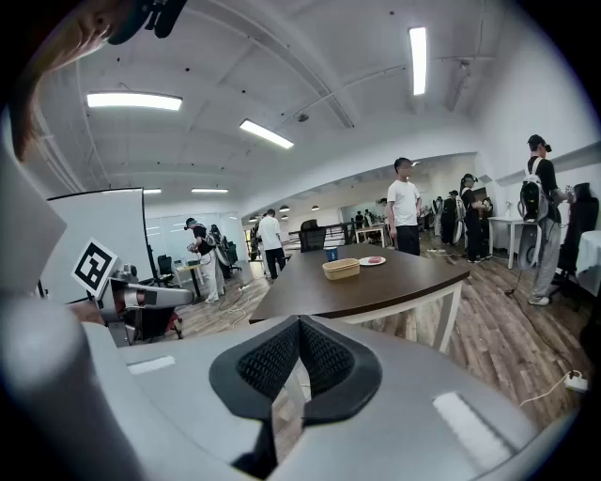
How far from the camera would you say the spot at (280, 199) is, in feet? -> about 15.0 ft
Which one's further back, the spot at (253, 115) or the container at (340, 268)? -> the spot at (253, 115)
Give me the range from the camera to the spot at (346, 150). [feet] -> about 10.4 ft
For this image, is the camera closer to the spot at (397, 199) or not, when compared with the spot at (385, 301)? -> no
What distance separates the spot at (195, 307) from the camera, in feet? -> about 7.5 ft
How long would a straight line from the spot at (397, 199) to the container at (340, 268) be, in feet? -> about 5.4 ft
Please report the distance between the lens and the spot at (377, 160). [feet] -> about 9.4 ft
